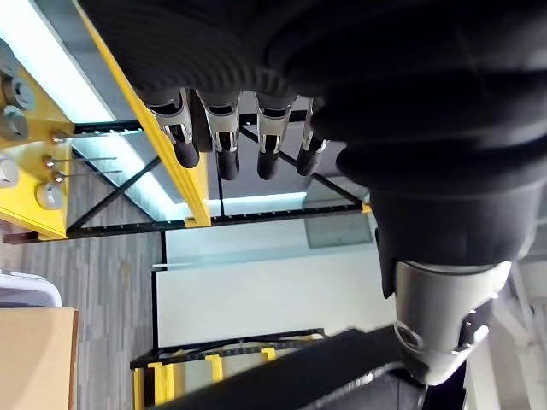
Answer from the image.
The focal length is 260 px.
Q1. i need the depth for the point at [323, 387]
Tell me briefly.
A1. It's 152 mm away.

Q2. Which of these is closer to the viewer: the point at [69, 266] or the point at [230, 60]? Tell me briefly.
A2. It's the point at [230, 60].

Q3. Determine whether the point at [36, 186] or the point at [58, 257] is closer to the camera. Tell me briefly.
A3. The point at [36, 186] is nearer the lens.

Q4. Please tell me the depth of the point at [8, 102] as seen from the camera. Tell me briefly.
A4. Maybe 725 mm.

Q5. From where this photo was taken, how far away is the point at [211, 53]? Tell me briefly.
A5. The point at [211, 53] sits about 69 mm away.

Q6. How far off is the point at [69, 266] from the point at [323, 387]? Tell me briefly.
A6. Around 1447 mm.

